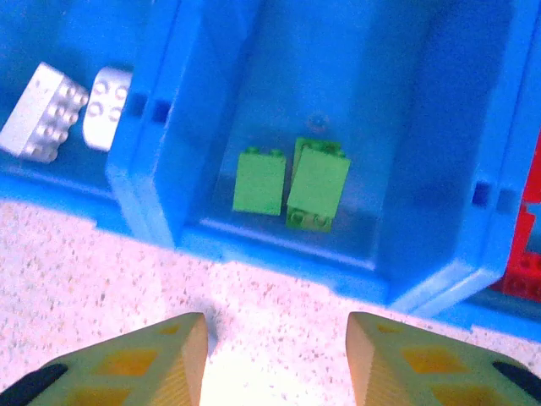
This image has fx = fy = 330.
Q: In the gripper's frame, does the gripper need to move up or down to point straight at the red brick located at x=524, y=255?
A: Down.
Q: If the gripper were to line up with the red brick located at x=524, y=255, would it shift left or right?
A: Right.
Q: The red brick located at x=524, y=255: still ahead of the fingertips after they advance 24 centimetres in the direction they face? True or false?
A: False.
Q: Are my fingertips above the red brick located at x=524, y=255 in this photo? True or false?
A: False.
